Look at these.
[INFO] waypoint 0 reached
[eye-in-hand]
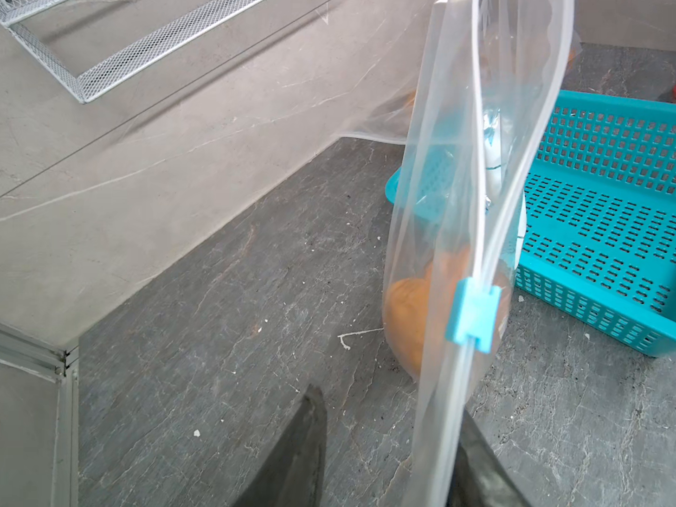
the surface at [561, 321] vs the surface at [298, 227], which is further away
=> surface at [298, 227]
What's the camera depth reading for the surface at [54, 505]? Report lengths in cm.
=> 47.8
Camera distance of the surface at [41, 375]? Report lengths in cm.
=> 62.0
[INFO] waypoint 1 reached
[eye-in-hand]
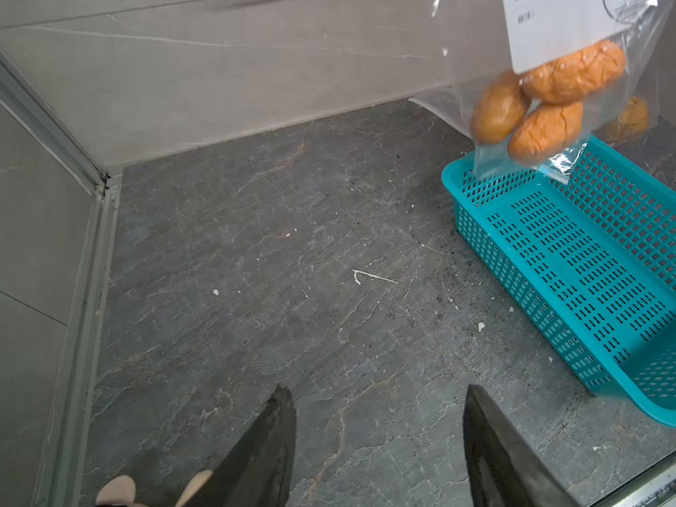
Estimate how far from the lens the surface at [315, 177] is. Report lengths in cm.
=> 58.2
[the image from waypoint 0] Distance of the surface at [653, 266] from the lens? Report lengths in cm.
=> 30.4
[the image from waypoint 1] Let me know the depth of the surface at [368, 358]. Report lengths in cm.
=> 40.8
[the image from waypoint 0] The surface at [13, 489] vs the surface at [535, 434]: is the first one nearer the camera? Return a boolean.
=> False
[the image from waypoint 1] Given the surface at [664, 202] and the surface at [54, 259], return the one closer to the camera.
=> surface at [664, 202]
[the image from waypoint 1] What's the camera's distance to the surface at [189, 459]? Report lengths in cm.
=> 38.2
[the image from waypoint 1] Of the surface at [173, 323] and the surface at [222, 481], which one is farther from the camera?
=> surface at [173, 323]
